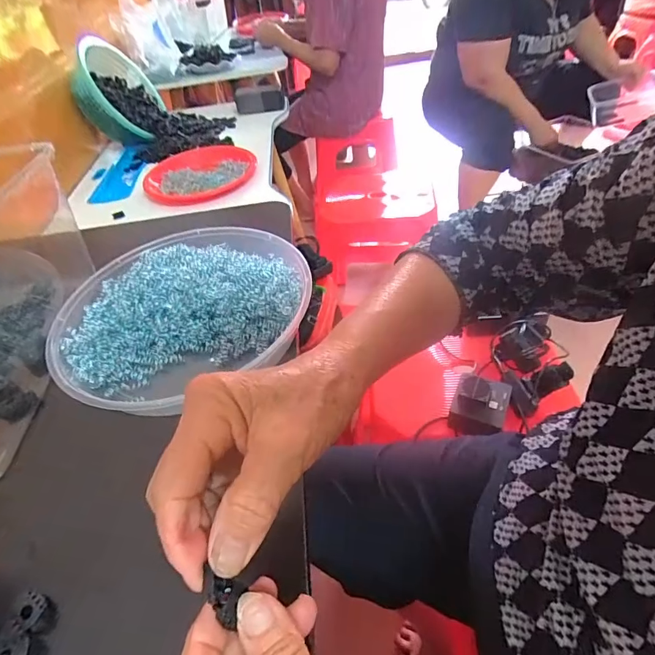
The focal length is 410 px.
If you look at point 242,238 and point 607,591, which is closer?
point 607,591

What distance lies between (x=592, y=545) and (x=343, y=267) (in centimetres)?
132.2

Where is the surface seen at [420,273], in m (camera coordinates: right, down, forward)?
(0.064, -0.037, 0.280)

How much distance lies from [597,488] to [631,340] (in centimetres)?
8.5

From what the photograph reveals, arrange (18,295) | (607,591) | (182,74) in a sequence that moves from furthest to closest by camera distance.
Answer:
(182,74)
(18,295)
(607,591)

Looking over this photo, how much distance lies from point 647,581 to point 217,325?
335mm

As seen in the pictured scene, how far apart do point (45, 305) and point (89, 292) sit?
75mm

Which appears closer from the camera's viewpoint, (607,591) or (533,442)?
(607,591)

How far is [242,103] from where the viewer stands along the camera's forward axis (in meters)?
1.16

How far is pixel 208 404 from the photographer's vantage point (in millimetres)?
177

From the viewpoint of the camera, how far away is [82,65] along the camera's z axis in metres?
0.94

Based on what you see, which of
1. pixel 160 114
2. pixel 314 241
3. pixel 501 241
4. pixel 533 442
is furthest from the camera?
pixel 160 114

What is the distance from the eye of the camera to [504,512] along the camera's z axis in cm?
31.2

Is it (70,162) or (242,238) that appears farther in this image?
(70,162)

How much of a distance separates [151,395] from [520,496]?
305 millimetres

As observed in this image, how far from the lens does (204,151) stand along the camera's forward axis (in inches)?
37.01

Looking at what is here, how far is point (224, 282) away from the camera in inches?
15.19

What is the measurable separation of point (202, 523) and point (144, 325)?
9.38 inches

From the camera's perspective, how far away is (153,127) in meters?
1.04

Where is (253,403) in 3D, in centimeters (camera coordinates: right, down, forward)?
(-3.3, 3.4, 18.2)

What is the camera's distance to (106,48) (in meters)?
1.05

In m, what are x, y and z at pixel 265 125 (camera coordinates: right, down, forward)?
(-0.170, -0.551, 1.123)

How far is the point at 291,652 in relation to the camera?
6.53 inches
